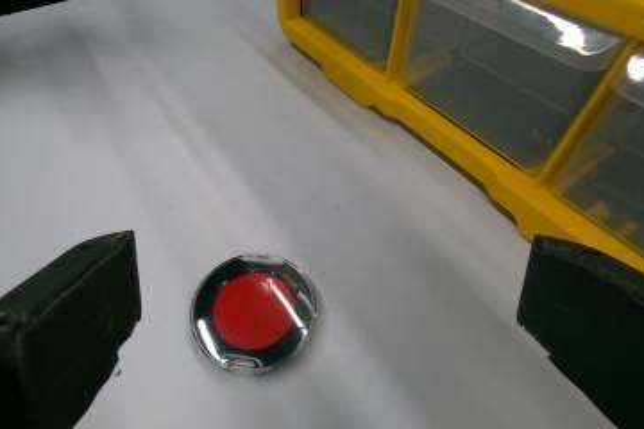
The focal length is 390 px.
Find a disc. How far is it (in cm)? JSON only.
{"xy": [256, 311], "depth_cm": 19.1}
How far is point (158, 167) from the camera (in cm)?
26.7
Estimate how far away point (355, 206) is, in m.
0.238
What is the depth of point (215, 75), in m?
0.333
